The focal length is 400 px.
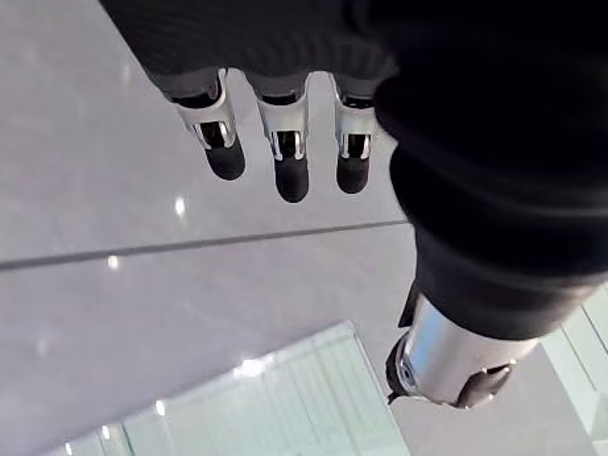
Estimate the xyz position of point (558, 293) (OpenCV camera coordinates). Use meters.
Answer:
(0.092, 0.024, 0.134)

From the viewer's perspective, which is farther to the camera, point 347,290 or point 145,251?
point 347,290

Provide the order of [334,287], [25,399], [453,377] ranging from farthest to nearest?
[334,287]
[25,399]
[453,377]

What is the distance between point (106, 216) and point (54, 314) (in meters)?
0.13

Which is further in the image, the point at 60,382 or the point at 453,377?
the point at 60,382

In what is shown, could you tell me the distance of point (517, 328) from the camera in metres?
0.17

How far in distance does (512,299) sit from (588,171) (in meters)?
0.09

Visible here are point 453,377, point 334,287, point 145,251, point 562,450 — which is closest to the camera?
point 453,377

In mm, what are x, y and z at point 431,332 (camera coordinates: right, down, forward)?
(68, 56, 202)

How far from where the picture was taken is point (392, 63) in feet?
0.22

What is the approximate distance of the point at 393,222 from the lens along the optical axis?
89.4 cm

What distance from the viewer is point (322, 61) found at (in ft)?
0.26

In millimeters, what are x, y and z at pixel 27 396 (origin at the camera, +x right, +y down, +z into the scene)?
(-281, 173, 422)

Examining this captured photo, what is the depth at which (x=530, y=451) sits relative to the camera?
2.868ft

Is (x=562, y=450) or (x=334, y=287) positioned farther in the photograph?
(x=562, y=450)

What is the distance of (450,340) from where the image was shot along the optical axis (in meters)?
0.20

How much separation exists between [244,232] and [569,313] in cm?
53.7

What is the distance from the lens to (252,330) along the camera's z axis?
603 millimetres

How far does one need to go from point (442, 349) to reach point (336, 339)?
1.688 ft

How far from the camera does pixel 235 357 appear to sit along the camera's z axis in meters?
0.57

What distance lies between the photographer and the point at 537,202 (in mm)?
90

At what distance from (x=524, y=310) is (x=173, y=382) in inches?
18.46
